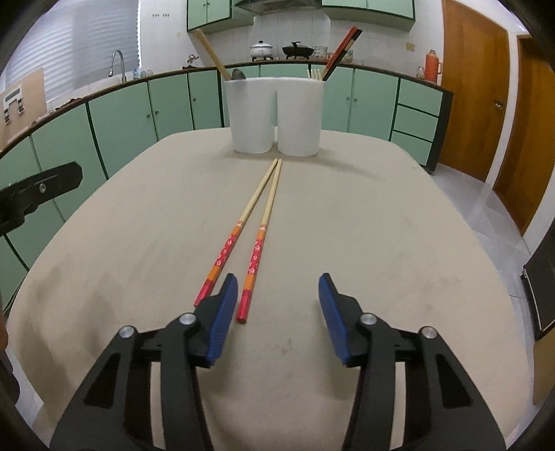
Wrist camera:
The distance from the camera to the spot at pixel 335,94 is 1.453 m.
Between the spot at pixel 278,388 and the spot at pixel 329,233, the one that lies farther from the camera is the spot at pixel 329,233.
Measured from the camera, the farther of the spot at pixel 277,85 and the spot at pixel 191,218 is the spot at pixel 277,85.
